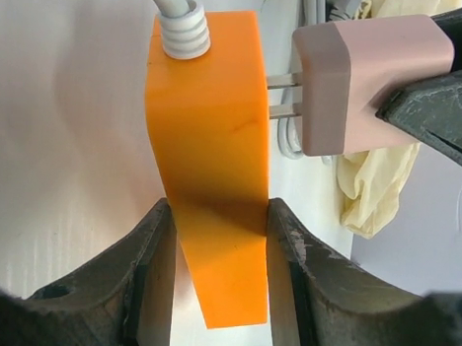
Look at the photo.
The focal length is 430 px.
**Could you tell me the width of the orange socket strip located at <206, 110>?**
approximately 2.9 cm

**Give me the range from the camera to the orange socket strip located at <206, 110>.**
approximately 10.3 cm

